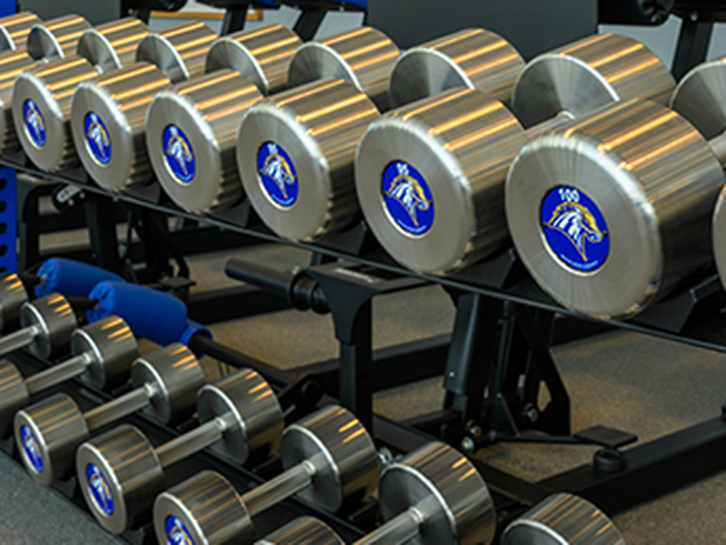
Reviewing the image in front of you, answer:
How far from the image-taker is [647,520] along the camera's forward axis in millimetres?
2102

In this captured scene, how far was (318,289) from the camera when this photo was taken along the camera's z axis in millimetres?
2004

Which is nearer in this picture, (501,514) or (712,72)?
(712,72)

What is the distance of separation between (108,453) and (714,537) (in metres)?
1.04

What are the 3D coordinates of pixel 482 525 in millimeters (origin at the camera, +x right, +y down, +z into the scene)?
(148, 315, 1486)

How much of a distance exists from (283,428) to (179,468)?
0.17 metres

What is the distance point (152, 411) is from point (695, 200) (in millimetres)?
1241

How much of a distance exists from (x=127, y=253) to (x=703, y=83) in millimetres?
2602

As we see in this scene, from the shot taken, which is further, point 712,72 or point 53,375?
point 53,375

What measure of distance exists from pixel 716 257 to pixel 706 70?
33 cm

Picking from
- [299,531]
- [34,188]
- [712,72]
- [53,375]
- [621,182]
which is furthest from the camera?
[34,188]

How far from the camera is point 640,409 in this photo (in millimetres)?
2679

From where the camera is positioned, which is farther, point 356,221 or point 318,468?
point 318,468

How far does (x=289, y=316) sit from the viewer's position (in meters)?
3.41

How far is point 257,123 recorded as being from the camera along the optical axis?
1.25 m

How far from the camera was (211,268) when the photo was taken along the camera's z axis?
13.1ft

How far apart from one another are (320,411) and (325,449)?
0.09 meters

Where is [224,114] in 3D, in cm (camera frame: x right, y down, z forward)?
(-16, -18, 133)

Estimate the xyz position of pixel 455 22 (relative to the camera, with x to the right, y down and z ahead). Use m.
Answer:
(0.15, -0.42, 1.91)

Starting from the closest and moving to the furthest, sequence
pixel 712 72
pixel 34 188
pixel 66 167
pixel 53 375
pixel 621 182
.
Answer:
pixel 621 182 → pixel 712 72 → pixel 66 167 → pixel 53 375 → pixel 34 188

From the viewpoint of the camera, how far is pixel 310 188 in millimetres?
1218

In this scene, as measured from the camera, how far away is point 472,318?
2189mm

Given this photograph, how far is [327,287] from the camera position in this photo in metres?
1.89
